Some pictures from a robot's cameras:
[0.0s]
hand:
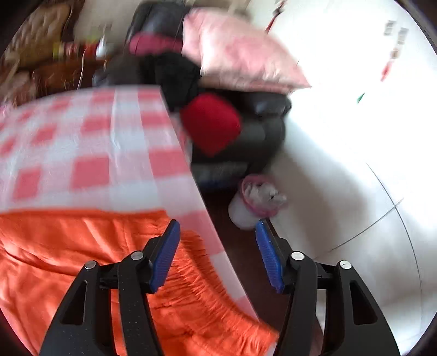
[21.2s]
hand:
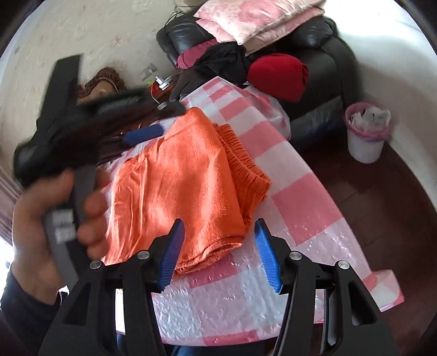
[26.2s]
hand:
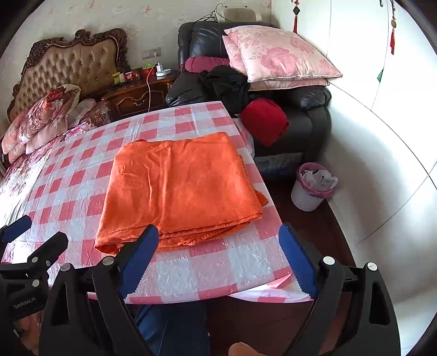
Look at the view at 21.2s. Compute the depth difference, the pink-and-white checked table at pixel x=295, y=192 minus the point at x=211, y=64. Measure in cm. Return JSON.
{"estimate_cm": -46.1}

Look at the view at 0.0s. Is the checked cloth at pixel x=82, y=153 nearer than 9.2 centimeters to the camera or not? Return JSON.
{"estimate": false}

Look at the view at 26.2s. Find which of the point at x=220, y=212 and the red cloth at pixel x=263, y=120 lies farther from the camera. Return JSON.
{"estimate": "red cloth at pixel x=263, y=120"}

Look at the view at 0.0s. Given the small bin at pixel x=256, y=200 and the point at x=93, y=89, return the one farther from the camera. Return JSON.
{"estimate": "small bin at pixel x=256, y=200"}

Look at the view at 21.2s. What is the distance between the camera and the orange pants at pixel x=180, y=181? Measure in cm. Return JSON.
{"estimate_cm": 20.6}

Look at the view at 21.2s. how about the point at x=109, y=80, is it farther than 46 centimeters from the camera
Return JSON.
{"estimate": true}

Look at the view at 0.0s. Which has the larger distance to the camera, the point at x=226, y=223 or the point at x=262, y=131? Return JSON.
{"estimate": "point at x=226, y=223"}

